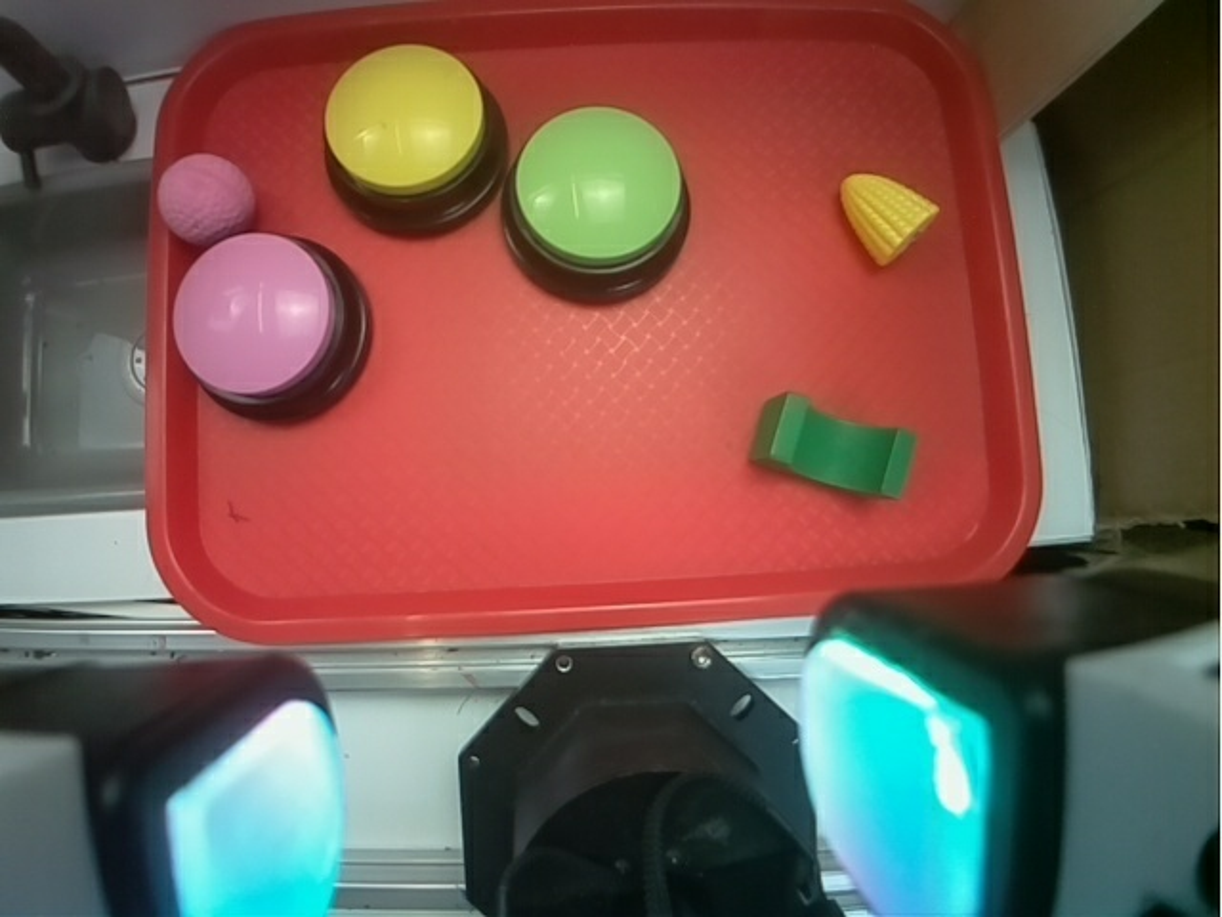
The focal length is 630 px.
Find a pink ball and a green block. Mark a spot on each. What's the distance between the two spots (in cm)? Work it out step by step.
Pink ball: pixel (207, 197), depth ≈ 27.1 cm
Green block: pixel (831, 444), depth ≈ 28.7 cm
Offset across the image ≈ 30.3 cm
Depth offset = 28.7 − 27.1 = 1.6 cm
Distance = √(offset across the image² + depth offset²) = √(30.3² + 1.6²) = 30.3 cm
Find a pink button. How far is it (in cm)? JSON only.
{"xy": [264, 321], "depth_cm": 26.1}
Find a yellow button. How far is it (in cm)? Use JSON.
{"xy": [405, 125], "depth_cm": 26.7}
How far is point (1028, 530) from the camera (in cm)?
28.6
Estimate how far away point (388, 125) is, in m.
0.267
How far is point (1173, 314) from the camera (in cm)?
25.8
